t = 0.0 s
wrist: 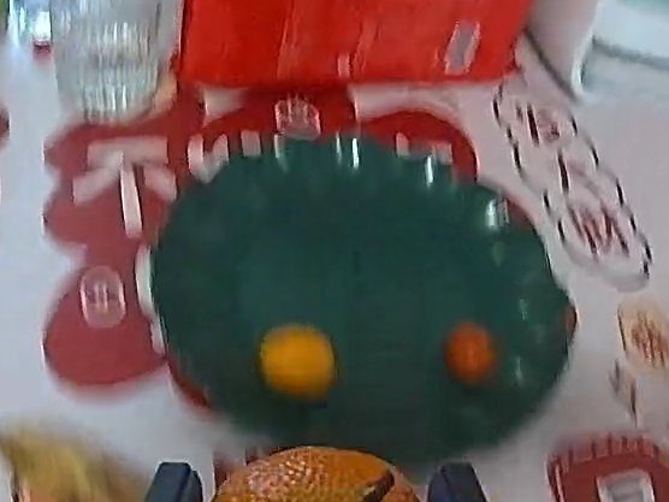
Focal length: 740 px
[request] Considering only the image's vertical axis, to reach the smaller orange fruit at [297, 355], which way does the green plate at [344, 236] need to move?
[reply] down
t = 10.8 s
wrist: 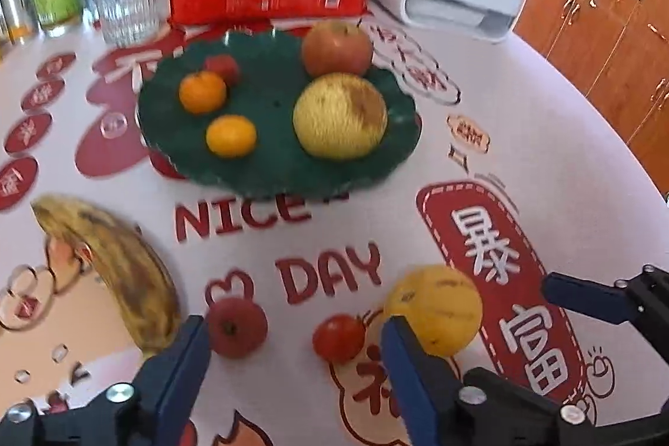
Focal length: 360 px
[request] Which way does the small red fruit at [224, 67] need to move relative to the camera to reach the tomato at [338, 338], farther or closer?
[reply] closer
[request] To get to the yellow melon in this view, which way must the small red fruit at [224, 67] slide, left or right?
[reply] right
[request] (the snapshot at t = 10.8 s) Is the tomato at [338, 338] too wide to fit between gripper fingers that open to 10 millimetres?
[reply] Yes
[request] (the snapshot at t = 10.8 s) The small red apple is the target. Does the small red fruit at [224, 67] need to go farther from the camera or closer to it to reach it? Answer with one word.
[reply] closer
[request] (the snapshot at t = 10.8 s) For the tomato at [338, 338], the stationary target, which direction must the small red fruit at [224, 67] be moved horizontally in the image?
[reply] right
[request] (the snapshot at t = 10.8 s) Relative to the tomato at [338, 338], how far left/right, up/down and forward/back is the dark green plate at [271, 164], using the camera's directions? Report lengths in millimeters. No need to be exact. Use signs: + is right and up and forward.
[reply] (-40, 106, 85)
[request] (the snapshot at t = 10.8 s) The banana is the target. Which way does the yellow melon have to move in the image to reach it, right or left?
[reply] left
